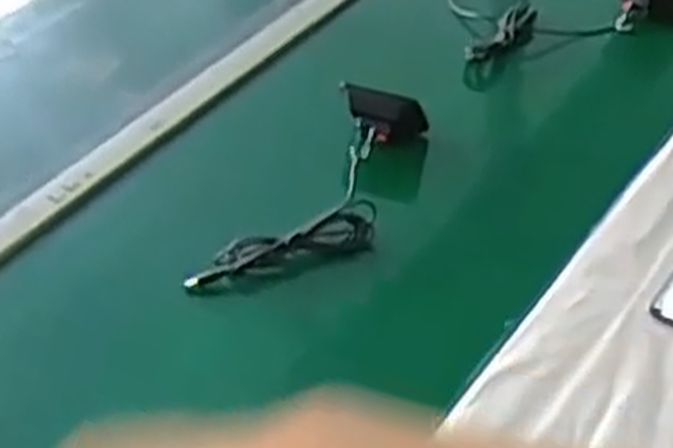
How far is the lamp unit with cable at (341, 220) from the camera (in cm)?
94.6
